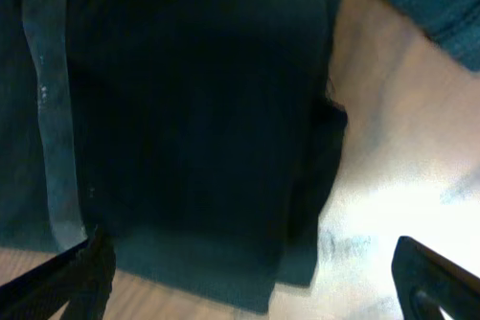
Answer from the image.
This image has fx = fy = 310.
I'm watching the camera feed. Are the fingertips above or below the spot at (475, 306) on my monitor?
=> The fingertips appear above the spot at (475, 306) in the picture.
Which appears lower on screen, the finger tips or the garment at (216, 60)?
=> In the picture, the finger tips appear lower than the garment at (216, 60).
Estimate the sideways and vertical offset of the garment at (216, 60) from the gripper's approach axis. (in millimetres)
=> The sideways and vertical offset from the gripper's axis to the garment at (216, 60) is 15 mm to the left and 50 mm up.
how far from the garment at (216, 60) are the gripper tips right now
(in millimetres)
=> The separation between the fingertips and the garment at (216, 60) measures 79 mm.
